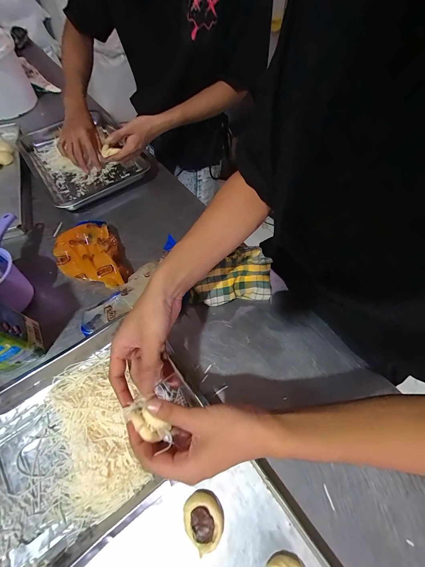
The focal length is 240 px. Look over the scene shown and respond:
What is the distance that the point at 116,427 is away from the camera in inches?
14.27

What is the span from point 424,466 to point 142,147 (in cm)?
73.6

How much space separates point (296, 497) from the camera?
1.116 ft

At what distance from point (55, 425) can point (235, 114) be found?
85.3 cm

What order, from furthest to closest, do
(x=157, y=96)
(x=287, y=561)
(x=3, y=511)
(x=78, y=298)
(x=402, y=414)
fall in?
(x=157, y=96)
(x=78, y=298)
(x=3, y=511)
(x=287, y=561)
(x=402, y=414)

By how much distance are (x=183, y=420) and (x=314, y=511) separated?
0.249m

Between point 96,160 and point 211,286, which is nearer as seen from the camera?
point 211,286

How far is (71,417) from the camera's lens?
1.216ft

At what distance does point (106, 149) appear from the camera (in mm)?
585

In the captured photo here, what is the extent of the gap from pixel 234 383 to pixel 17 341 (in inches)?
13.68

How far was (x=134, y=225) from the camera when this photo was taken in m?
0.594

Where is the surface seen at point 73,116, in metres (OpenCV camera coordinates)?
(-0.374, -0.450, 0.654)

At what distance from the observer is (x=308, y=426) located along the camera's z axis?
0.816 ft

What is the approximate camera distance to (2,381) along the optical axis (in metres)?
0.411

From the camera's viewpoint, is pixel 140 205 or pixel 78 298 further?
pixel 140 205

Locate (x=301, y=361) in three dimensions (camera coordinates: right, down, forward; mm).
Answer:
(155, 137, 423)

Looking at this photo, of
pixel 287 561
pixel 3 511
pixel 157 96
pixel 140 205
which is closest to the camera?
pixel 287 561

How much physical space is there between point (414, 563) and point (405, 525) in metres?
0.035

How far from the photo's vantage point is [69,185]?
0.648 m

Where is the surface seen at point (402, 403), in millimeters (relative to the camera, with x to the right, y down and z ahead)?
(204, 129, 261)

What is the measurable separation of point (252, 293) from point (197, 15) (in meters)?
0.588

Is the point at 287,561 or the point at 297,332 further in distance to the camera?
the point at 297,332

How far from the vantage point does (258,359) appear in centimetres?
42.8
